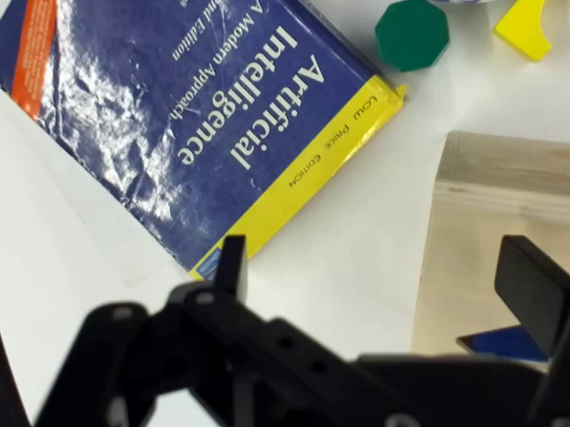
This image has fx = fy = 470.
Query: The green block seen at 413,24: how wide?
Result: 0.037 m
